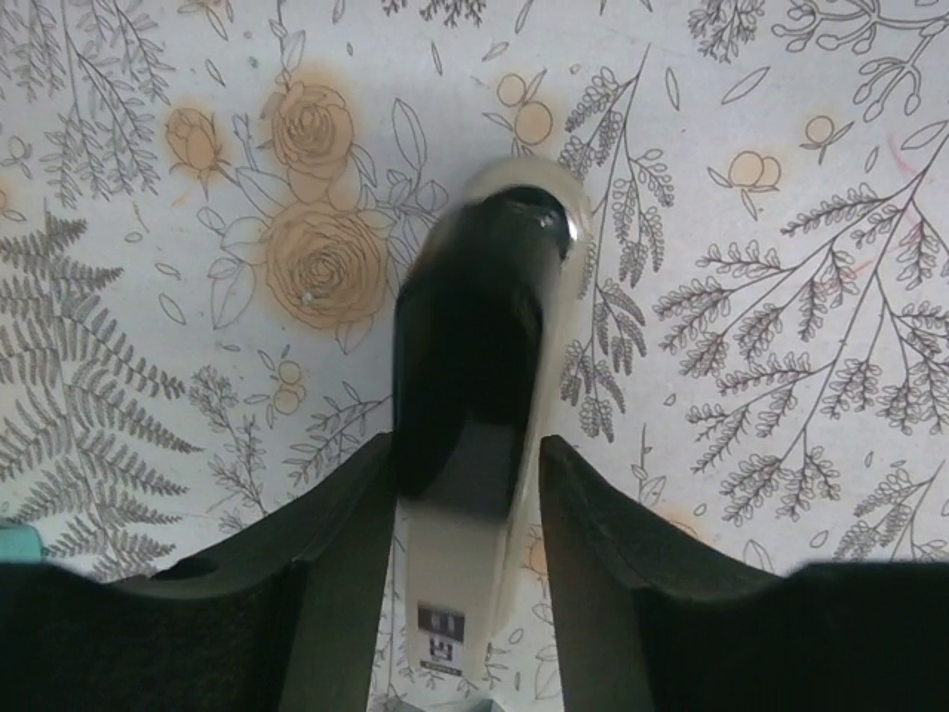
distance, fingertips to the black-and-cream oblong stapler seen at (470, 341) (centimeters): 4
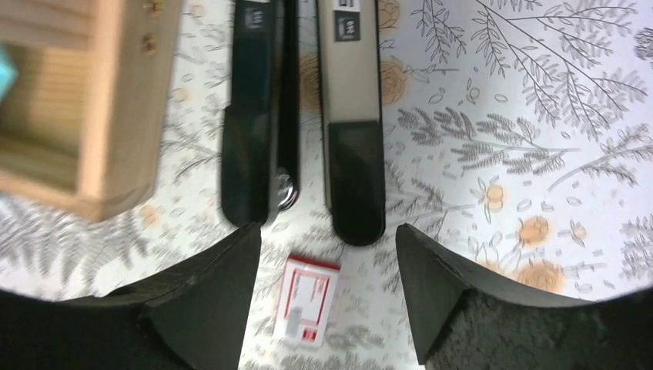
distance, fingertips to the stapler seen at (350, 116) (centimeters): 6
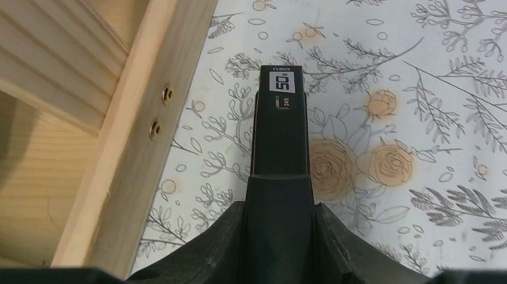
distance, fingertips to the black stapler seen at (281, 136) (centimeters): 3
